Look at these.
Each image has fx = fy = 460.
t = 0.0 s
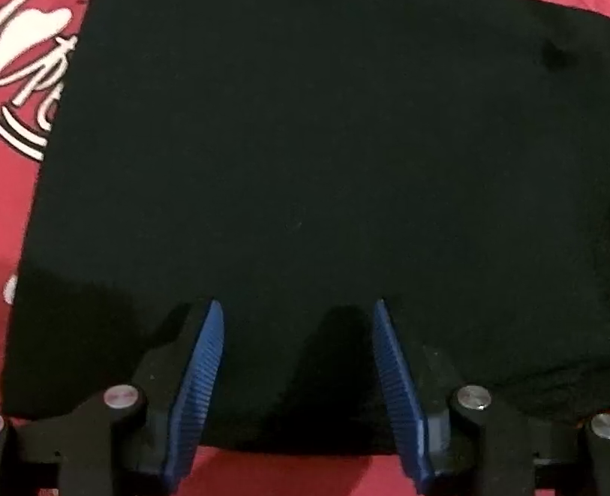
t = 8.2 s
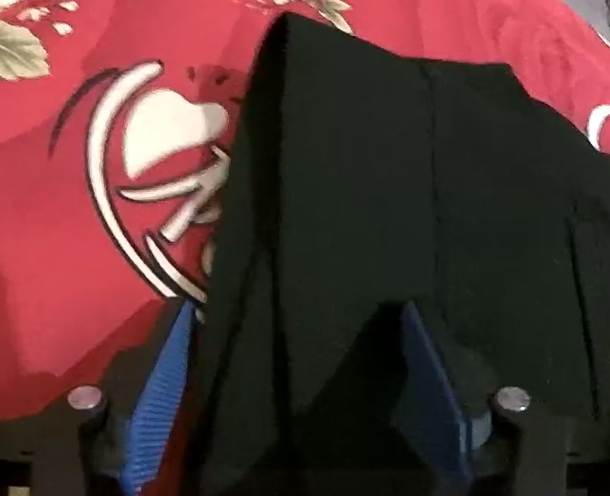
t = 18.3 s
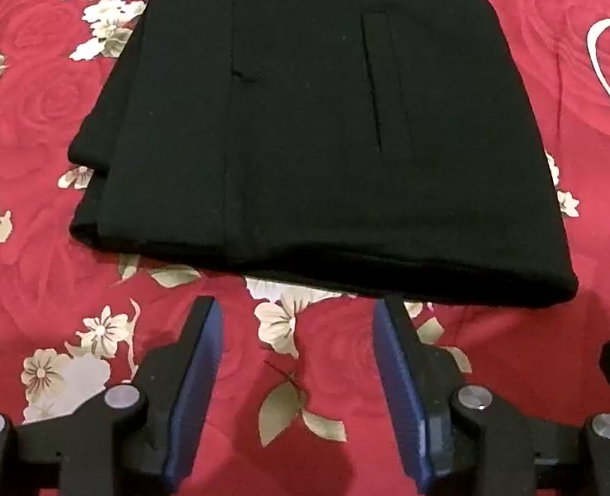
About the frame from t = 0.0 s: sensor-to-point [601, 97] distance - 18cm.
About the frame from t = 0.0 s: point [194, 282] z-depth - 14cm.
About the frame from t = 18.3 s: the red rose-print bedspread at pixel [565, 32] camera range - 27cm.
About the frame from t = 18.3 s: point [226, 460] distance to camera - 16cm.
